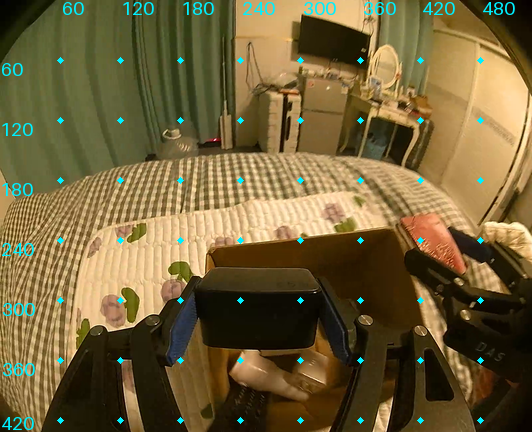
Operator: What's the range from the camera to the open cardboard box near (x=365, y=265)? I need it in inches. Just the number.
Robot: 10.6
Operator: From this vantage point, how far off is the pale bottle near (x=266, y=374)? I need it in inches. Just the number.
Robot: 7.3
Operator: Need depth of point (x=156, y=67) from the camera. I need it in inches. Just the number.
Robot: 51.0
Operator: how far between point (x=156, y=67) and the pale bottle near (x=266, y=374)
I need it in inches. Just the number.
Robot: 87.6
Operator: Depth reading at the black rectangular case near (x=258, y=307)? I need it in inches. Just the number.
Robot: 3.6
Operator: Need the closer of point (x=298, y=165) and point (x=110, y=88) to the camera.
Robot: point (x=298, y=165)
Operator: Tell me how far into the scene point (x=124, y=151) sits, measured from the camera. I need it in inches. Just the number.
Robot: 50.5
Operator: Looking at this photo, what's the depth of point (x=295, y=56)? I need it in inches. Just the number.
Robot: 54.3
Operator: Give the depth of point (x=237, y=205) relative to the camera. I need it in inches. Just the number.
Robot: 14.1
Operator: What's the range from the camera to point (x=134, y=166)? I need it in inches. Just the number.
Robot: 16.6
